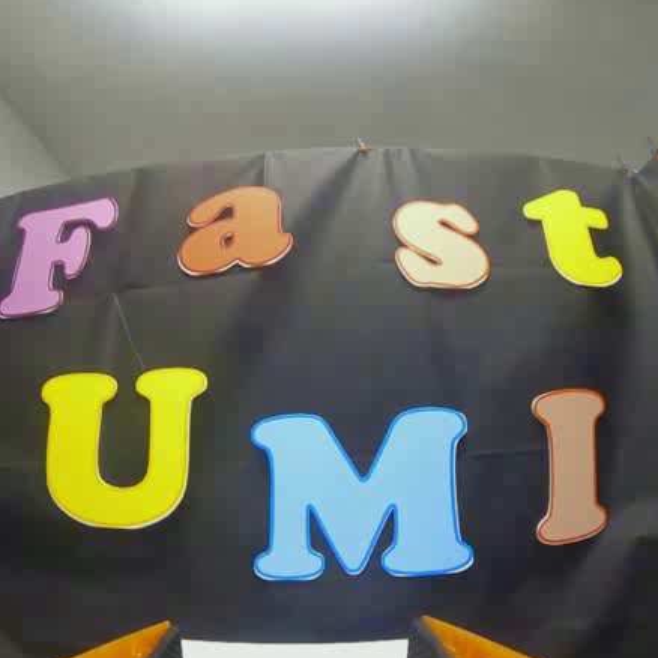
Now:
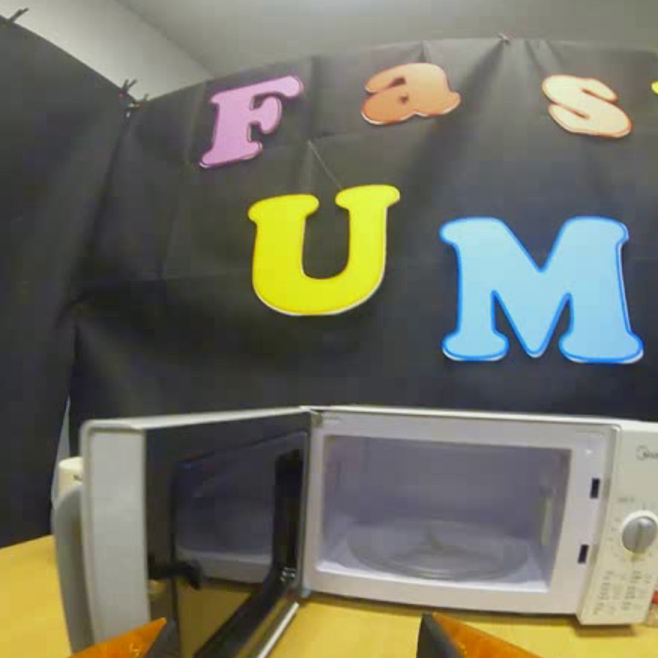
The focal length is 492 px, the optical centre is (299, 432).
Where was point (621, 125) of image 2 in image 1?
[477, 270]
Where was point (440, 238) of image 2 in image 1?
[252, 439]
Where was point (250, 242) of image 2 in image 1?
[43, 431]
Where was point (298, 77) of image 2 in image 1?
[115, 199]
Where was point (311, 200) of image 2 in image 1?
[110, 382]
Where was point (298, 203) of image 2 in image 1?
[95, 385]
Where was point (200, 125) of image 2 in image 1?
[3, 258]
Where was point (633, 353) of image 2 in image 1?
[462, 563]
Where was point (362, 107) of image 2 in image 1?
[180, 249]
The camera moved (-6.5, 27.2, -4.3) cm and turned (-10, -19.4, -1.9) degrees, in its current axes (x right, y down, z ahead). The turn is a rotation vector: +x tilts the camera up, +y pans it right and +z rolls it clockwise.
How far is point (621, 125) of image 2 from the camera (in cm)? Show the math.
Match in image 1: (477, 270)
Lens distortion: too large to triangulate
Estimated depth ≈ 64.3 cm
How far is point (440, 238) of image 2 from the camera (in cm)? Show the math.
Match in image 1: (252, 439)
Lens distortion: too large to triangulate
Estimated depth ≈ 78.9 cm
